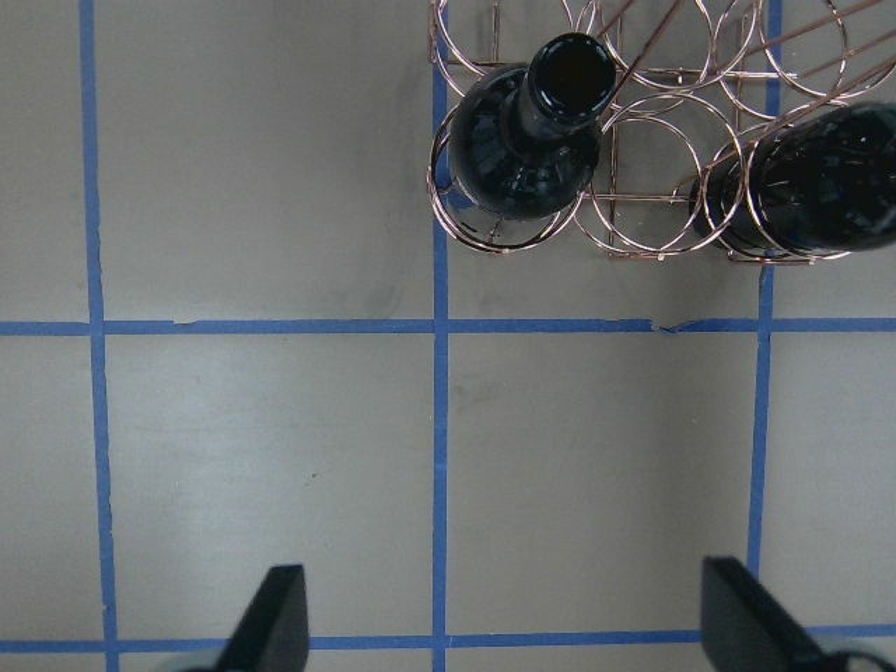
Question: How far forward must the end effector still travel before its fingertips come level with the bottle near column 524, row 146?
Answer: approx. 12.0cm

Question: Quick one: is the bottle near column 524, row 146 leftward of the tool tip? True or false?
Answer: false

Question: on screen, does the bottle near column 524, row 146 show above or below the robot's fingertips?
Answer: above

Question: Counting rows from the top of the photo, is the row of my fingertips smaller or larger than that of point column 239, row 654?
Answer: smaller

